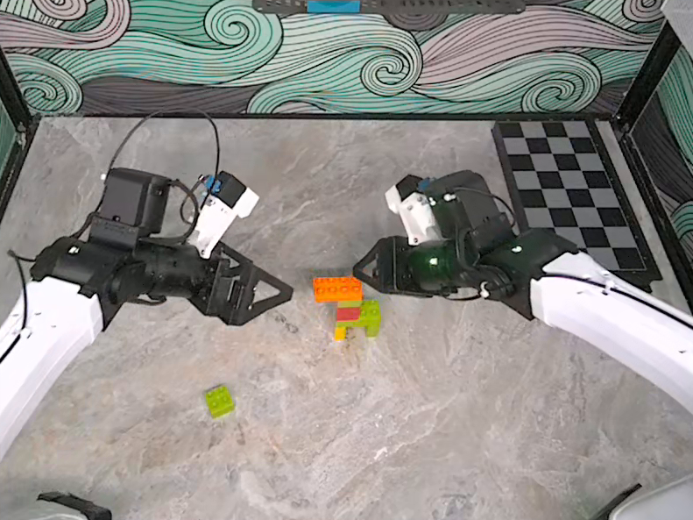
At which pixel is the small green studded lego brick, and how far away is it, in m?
(219, 402), 0.871 m
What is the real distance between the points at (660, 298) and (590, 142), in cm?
29.2
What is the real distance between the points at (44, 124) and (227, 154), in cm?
36.9
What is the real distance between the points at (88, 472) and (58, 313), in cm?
41.7
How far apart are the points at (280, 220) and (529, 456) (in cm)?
50.7
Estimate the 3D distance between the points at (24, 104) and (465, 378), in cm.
94.4
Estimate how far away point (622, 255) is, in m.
0.989
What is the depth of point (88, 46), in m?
1.157
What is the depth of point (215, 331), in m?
0.956
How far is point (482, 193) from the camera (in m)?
0.664
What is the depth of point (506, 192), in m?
1.119
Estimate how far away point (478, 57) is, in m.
1.184
